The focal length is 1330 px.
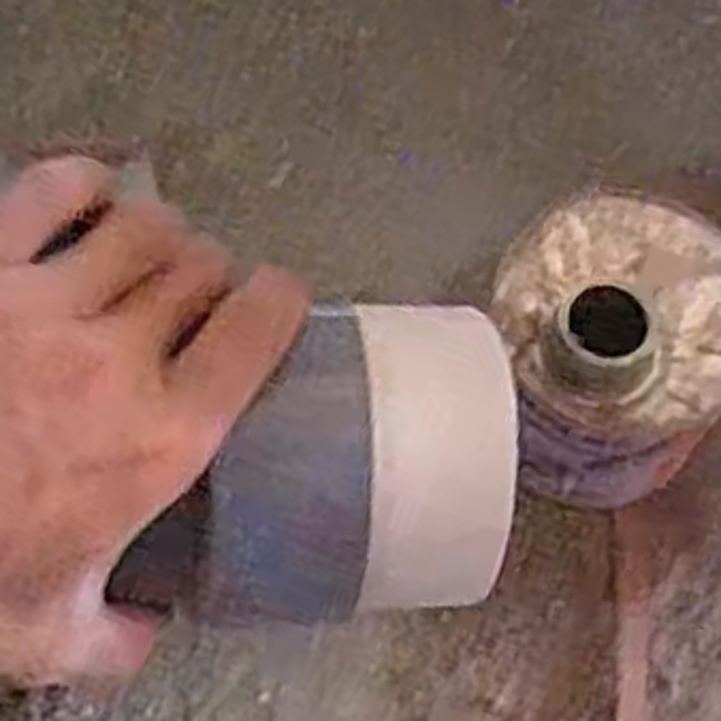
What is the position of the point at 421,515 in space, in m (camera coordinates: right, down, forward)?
(0.016, 0.041, 0.354)

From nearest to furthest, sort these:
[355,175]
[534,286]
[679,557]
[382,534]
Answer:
[382,534], [534,286], [679,557], [355,175]

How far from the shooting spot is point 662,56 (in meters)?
0.656

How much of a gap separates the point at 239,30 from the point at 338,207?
0.355 feet

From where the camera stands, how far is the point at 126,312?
0.318 m

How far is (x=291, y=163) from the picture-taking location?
62.9 centimetres

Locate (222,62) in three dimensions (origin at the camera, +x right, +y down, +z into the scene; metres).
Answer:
(-0.067, -0.146, 0.649)

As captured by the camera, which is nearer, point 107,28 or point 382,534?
point 382,534

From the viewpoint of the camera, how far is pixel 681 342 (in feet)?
1.603

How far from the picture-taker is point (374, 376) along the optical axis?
35.3 cm

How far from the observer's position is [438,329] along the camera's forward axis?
0.365 metres

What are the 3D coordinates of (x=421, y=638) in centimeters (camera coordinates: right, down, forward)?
(2.5, 11.2, 53.5)

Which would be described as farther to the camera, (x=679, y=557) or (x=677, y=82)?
(x=677, y=82)

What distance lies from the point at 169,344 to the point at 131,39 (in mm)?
378

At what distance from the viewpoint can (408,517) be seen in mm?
353

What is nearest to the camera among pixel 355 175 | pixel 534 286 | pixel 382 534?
pixel 382 534

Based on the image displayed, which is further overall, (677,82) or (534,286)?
(677,82)

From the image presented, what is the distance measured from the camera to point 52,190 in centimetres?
32.5

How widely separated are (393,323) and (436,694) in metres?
0.221

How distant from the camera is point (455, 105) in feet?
2.098

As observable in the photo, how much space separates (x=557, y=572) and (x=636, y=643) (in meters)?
0.042

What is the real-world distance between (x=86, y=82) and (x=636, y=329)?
31.8 centimetres
